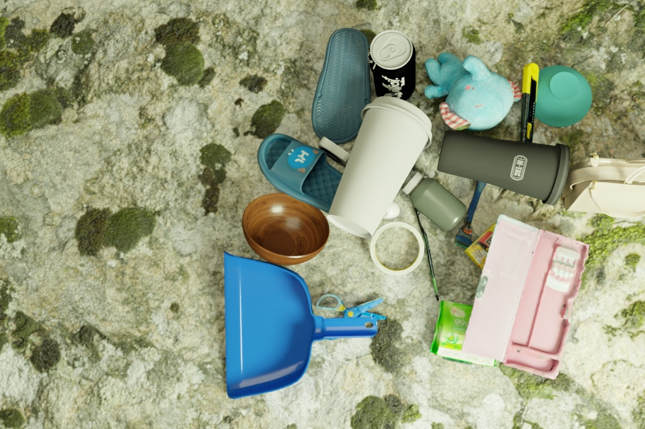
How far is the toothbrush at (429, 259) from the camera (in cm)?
99.7
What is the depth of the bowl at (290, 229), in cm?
97.4
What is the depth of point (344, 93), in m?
1.013
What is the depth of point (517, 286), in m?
0.903
